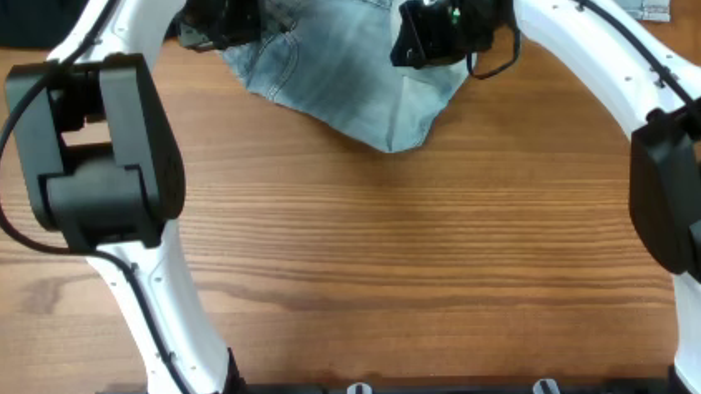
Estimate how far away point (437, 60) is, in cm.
77.3
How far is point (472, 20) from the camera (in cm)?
74.3
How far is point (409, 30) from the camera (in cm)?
82.2
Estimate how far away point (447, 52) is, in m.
0.777
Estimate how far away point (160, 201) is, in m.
0.533
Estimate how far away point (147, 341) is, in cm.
62.0
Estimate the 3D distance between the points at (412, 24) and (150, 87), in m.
0.299
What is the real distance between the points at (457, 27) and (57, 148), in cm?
38.2
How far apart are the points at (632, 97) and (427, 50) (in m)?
0.283
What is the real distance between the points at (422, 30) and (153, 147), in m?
0.321
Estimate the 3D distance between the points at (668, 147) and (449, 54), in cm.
33.4
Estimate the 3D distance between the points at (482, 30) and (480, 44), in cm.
6.7
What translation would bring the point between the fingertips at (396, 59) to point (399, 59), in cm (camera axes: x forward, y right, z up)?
-1.2, 0.4, -0.1
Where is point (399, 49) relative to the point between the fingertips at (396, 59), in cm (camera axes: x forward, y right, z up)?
-1.7, 0.5, 0.9
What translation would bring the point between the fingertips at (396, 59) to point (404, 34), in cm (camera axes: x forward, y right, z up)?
-3.7, 1.1, 2.4
